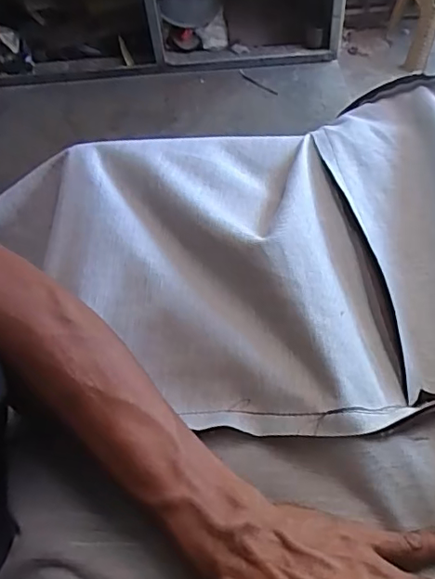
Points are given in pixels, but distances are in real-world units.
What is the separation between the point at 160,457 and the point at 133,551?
6.1cm

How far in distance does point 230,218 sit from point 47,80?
5.010 ft

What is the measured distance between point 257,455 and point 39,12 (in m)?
1.737

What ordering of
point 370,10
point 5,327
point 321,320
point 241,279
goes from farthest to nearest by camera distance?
point 370,10 → point 241,279 → point 321,320 → point 5,327

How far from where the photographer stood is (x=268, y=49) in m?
1.729

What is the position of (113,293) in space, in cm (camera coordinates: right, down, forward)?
(-8.2, 0.2, 43.6)

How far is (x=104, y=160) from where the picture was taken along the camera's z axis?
0.533 meters

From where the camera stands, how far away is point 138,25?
1625 mm

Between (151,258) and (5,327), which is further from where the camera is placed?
(151,258)

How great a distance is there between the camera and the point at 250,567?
0.301 meters

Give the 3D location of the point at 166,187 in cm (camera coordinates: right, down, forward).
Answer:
(-4.5, -9.2, 48.3)

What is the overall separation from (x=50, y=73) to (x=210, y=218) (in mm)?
1526

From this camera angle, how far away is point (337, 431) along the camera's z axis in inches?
13.76

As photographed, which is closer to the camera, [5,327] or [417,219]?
[5,327]

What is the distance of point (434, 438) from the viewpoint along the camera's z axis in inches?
14.54

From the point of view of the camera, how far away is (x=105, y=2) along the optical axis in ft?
5.242

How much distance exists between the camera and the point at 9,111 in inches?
67.31

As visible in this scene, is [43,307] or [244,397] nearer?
[43,307]

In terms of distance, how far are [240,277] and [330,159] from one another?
175 millimetres

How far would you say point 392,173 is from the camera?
1.695 ft

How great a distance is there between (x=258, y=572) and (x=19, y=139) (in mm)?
1691

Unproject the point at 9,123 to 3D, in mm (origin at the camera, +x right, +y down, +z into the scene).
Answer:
(-653, -527, 1722)

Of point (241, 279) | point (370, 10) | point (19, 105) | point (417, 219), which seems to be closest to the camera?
point (241, 279)
